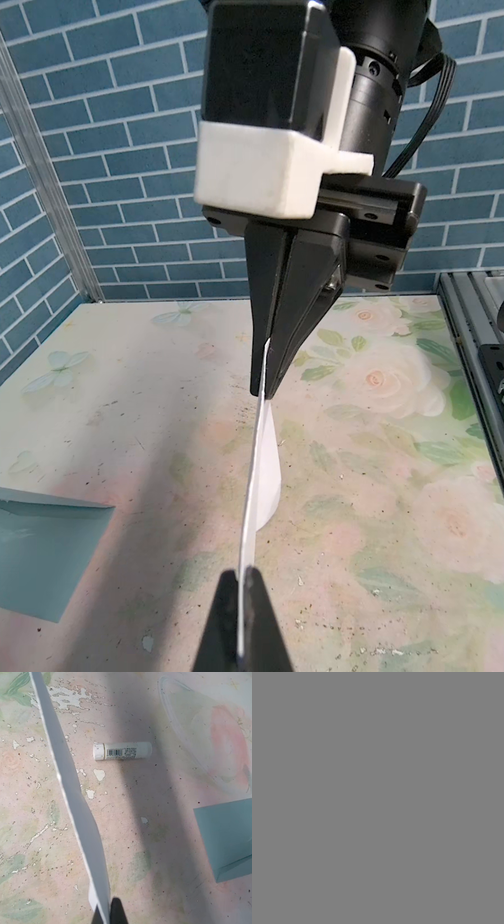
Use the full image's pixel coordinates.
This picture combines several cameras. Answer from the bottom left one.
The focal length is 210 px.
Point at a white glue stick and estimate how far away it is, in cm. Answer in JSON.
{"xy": [122, 750], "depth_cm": 34.1}
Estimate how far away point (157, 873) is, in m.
0.31
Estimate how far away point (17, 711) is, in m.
0.36
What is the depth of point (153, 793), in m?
0.35
